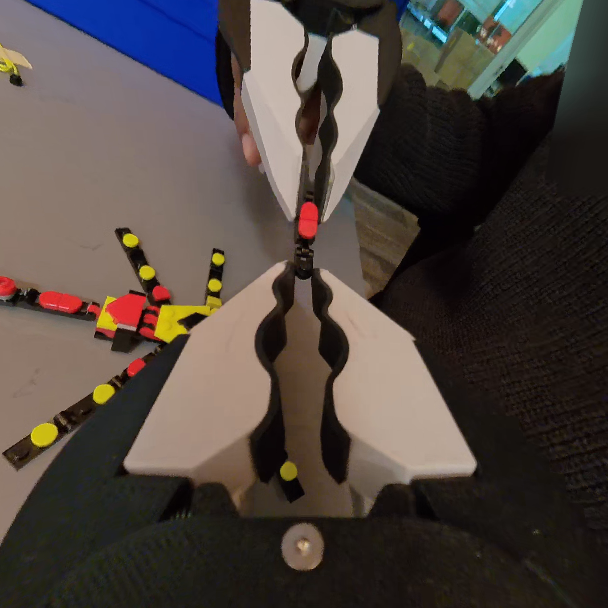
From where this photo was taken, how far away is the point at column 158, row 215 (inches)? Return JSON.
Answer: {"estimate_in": 9.5}
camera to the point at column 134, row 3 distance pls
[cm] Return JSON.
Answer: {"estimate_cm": 30.7}
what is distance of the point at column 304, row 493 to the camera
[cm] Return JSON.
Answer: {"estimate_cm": 17.0}
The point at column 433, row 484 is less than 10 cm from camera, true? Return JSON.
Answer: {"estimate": true}
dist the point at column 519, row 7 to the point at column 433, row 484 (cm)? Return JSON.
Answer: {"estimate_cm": 591.0}
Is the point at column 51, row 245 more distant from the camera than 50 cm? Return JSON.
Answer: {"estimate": false}
